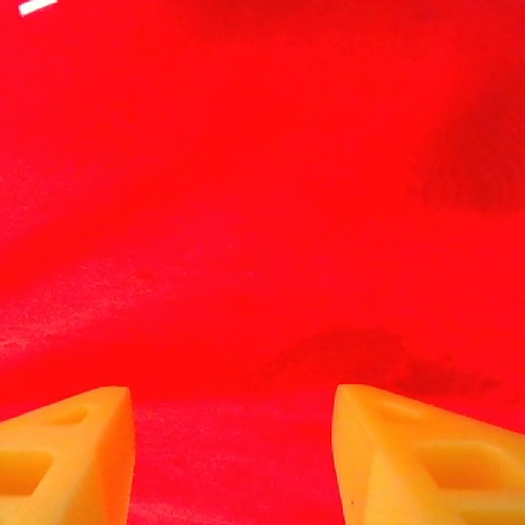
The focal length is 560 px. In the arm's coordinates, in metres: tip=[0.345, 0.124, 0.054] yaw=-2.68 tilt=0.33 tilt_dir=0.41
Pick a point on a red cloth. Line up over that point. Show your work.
Red cloth: at (337, 123)
Where the gripper would land: (289, 279)
Error right in the picture ≈ 0.009 m
Error up in the picture ≈ 0.038 m
Picture right, in the arm's axes = (cos(yaw), sin(yaw)) = (cos(-2.68), sin(-2.68)) = (-0.895, -0.445)
Picture up, in the arm's axes = (-sin(yaw), cos(yaw)) = (0.445, -0.895)
Move = error right × picture right + error up × picture up = 0.009 × (-0.895, -0.445) + 0.038 × (0.445, -0.895) = (0.009, -0.038) m
Goal = tip + move = (0.345, 0.124) + (0.009, -0.038) = (0.354, 0.086) m
Distance to move = √(0.009² + (-0.038)²) = 0.039 m
Lined up before the move (within 0.02 m)? 0.039 ≥ 0.02, so no
